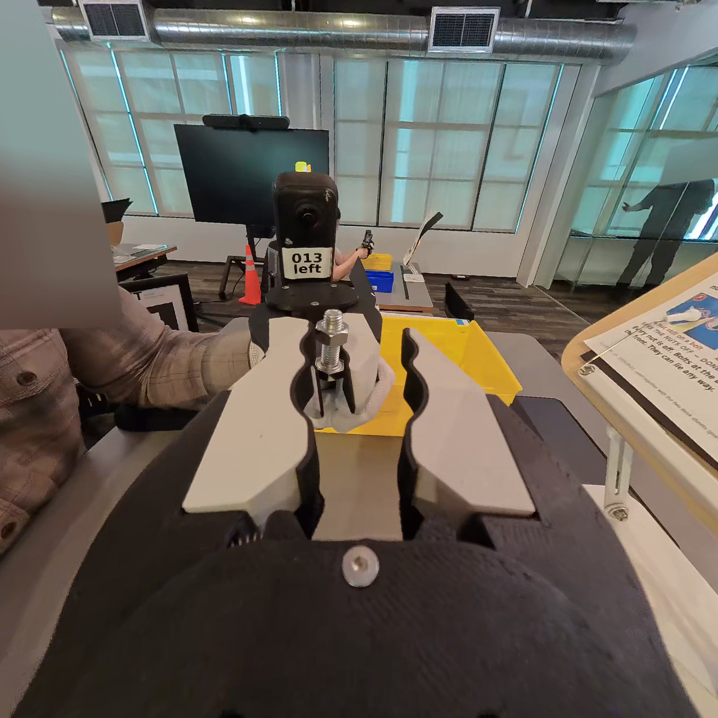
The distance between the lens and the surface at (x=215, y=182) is 3.4 metres.
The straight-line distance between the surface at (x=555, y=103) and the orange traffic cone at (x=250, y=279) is 4.7 metres.
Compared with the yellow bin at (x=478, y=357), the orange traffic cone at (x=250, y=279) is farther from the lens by 3.2 metres.
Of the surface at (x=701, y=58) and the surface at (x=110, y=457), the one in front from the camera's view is the surface at (x=110, y=457).
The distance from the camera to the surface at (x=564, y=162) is 4.1 metres.
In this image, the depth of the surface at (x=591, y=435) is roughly 0.5 metres.
